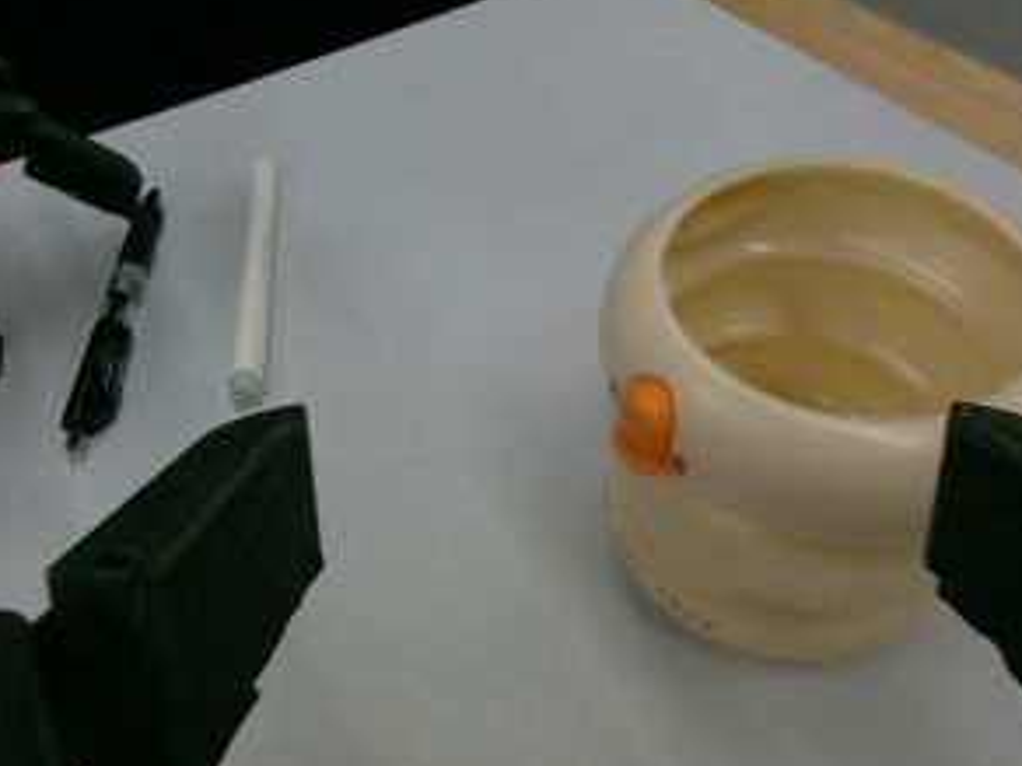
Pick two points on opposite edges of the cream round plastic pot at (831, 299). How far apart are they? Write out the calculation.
Actual size ~ 12.6 cm
Opposite edges: (650, 588), (964, 194)
Size in pixels = sqrt((964 - 650)**2 + (588 - 194)**2) = 504 px
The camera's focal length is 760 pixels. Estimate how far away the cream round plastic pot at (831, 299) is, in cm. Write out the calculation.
Depth = focal length * actual size / size in pixels = 760 * 12.6 / 504 = 19.0 cm
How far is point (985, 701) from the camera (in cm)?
19.7
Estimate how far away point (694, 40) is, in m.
0.42
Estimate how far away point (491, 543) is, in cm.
23.5
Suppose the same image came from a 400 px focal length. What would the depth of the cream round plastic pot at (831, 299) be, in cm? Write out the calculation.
Depth = focal length * actual size / size in pixels = 400 * 12.6 / 504 = 10.0 cm
